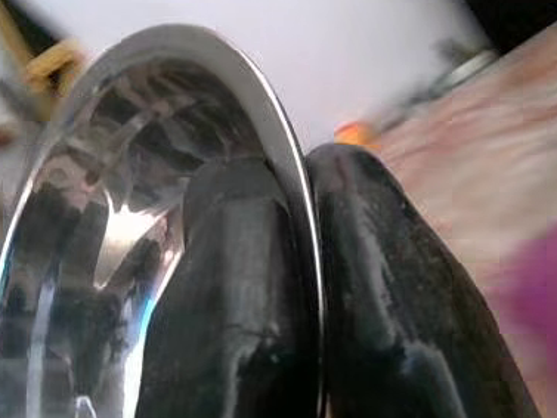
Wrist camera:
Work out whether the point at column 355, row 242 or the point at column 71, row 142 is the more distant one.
I'd go with the point at column 71, row 142.

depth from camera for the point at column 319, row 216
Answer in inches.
Depth: 3.0 inches.

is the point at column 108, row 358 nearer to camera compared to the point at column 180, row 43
No

